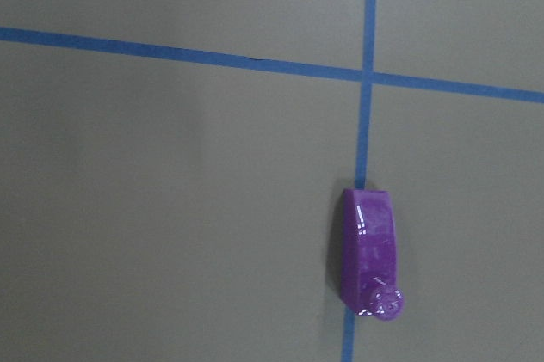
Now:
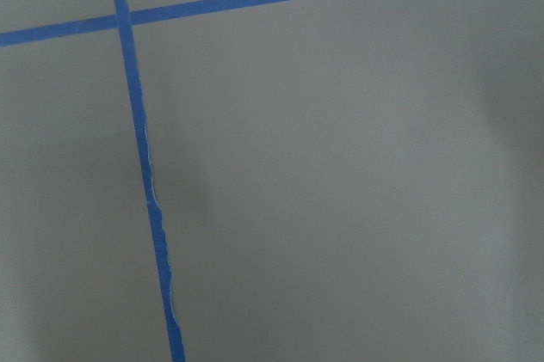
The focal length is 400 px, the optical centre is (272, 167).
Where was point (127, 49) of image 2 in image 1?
out of view
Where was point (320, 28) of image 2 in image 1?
[39, 76]
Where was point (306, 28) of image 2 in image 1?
[24, 73]
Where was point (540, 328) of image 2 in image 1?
out of view
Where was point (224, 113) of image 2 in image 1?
out of view
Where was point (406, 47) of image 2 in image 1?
[121, 116]
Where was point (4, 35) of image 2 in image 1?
out of view
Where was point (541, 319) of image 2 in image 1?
out of view
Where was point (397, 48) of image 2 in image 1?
[112, 115]
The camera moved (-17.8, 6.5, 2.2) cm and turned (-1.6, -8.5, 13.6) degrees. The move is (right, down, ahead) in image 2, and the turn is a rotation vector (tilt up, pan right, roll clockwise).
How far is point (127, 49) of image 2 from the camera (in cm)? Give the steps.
Same point in image 1: out of view, so can't triangulate
Depth ≈ 29.9 cm
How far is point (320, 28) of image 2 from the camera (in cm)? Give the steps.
Same point in image 1: (39, 76)
Lens distortion: small
Corrected for the turn = (39, 76) rotated by (1.6, 8.5, -13.6) degrees = (97, 118)
Shift in x = 97 − 320 = -223 px
Pixels from centre = 97 − 272 = -175 px
Depth = (focal length × move right − pixels from centre × move ahead) / shift = (400 × (-17.8) − (-175) × 2.2) / (-223) = (-7120 − (-385)) / (-223) = -6735 / (-223) = 30.2 cm
